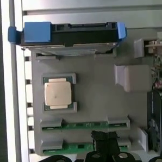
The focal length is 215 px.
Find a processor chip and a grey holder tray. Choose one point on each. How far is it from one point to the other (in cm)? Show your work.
Processor chip: at (57, 92), depth ≈ 34.9 cm
Grey holder tray: at (94, 100), depth ≈ 36.4 cm
Difference across the image ≈ 6.2 cm
Depth difference = 36.4 − 34.9 = 1.5 cm
Distance = √(difference across the image² + depth difference²) = √(6.2² + 1.5²) = 6.4 cm
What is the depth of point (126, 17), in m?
0.38
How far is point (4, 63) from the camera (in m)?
0.37
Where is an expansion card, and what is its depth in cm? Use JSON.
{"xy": [160, 114], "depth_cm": 29.5}
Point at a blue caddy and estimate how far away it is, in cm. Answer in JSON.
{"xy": [70, 33], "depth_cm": 21.8}
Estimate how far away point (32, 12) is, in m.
0.38
